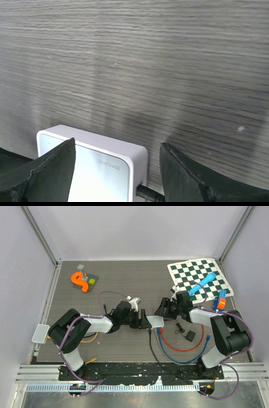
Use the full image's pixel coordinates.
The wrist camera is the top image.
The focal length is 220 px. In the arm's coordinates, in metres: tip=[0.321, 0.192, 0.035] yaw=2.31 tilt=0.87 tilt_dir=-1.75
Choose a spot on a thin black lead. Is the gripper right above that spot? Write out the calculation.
Thin black lead: pixel (151, 195)
Spot straight below the gripper: (132, 137)
Gap right in the picture ≈ 0.024 m
Gap up in the picture ≈ -0.036 m
Picture right, in the arm's axes = (cos(yaw), sin(yaw)) = (cos(2.31), sin(2.31)) = (-0.674, 0.739)
Picture up, in the arm's axes = (-sin(yaw), cos(yaw)) = (-0.739, -0.674)
Move = gap right * picture right + gap up * picture up = 0.024 * (-0.674, 0.739) + (-0.036) * (-0.739, -0.674) = (0.010, 0.042) m
Target = tip + move = (0.321, 0.192) + (0.010, 0.042) = (0.331, 0.234) m
Length of the move = sqrt(0.010^2 + 0.042^2) = 0.043 m
Lined up (within 0.02 m)? 0.043 >= 0.02, so no
